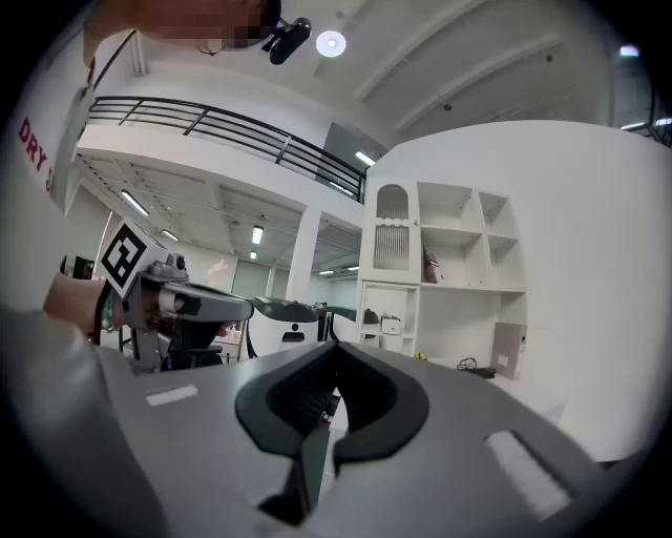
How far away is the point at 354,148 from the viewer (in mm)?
3607

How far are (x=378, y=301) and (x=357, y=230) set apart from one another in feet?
4.207

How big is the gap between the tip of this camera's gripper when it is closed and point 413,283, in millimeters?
723

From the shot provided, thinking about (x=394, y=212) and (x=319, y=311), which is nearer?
(x=394, y=212)

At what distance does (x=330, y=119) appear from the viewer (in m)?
2.850

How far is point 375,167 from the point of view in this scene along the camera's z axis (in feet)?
8.723

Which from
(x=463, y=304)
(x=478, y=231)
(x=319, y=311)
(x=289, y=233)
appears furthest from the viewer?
(x=289, y=233)

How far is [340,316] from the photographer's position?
1.500 meters

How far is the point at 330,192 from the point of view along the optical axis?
7.461 ft

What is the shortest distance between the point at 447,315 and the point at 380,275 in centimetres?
79.1

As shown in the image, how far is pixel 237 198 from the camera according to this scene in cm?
246.2

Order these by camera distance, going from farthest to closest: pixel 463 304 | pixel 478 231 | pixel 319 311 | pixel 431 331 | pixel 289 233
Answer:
pixel 289 233, pixel 319 311, pixel 431 331, pixel 463 304, pixel 478 231

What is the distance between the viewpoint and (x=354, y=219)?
8.156ft

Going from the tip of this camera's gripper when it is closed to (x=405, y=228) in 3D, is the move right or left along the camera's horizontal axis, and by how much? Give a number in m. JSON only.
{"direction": "right", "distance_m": 0.373}

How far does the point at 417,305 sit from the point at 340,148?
435.1cm

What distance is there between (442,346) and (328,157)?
322.2cm

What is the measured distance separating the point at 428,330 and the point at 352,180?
291.7 centimetres

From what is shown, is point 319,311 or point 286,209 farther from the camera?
point 286,209

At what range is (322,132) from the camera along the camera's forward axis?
272.2 cm

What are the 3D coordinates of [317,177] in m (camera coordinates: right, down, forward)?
(-0.357, -1.605, 2.639)

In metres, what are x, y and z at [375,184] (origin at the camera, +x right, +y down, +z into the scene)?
(0.233, -0.500, 0.899)

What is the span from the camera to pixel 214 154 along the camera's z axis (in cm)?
149.6

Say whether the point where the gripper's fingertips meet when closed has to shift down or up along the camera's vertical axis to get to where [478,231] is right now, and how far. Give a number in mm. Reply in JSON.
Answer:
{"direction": "up", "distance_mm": 246}

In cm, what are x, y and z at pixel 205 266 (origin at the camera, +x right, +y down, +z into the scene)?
(-453.1, 1.9, 452.3)

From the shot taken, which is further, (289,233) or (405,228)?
(289,233)

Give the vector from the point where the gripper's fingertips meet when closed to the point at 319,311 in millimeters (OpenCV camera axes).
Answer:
(-187, 449, 1589)

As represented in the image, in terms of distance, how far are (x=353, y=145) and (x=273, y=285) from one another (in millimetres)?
4865
